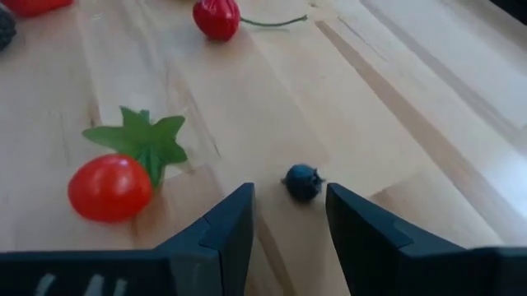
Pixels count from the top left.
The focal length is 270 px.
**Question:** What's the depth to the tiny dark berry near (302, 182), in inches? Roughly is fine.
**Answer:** 4 in

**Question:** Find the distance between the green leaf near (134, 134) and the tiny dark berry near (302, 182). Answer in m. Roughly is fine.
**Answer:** 0.07 m

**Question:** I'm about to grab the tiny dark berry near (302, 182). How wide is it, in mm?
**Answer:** 16 mm

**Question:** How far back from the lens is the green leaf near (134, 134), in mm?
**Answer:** 114 mm

